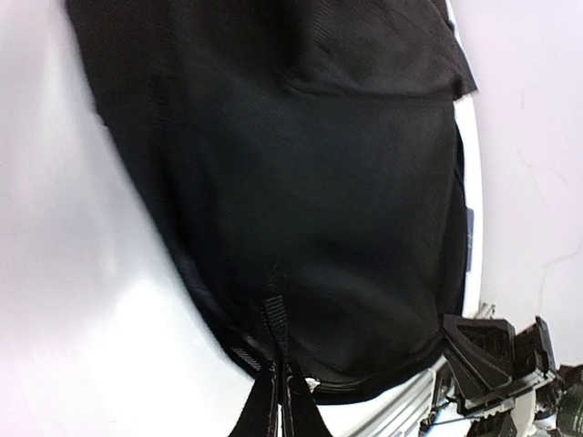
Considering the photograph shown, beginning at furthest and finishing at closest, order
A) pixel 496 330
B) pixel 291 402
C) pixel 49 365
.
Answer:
pixel 496 330 → pixel 49 365 → pixel 291 402

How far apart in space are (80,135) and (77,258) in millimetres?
68

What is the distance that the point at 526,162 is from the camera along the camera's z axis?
488mm

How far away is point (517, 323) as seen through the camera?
1.701 ft

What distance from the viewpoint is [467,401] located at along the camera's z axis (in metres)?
0.195

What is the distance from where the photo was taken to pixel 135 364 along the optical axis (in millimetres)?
162

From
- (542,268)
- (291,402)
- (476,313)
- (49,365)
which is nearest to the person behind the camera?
(291,402)

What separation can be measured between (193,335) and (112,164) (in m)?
0.119

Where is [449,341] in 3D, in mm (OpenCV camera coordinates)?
(129, 101, 204)

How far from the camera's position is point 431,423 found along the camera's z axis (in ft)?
1.377

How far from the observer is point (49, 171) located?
5.26 inches

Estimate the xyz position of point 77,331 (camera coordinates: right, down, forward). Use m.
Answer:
(-0.118, 0.068, 0.142)

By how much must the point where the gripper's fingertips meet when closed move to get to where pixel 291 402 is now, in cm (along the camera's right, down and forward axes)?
(0.2, -0.5, -2.7)

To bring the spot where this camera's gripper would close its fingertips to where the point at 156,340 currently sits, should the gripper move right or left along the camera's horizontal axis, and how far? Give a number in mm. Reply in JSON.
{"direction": "left", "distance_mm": 80}

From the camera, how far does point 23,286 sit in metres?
0.123

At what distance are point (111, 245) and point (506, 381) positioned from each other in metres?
0.291

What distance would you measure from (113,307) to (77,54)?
0.149 meters

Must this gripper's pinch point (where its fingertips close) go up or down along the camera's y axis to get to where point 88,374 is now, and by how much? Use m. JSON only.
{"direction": "down", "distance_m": 0.045}

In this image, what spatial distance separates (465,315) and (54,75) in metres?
0.676

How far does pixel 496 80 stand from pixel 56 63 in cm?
71.9

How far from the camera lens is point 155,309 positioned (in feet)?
0.564

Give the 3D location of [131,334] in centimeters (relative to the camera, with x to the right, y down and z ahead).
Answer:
(-9.2, 7.3, 16.2)

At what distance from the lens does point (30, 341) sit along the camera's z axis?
123 mm

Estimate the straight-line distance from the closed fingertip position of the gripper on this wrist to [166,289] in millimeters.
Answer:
111

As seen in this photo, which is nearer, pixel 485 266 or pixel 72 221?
pixel 72 221

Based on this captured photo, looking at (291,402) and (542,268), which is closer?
(291,402)

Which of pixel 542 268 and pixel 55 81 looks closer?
pixel 55 81
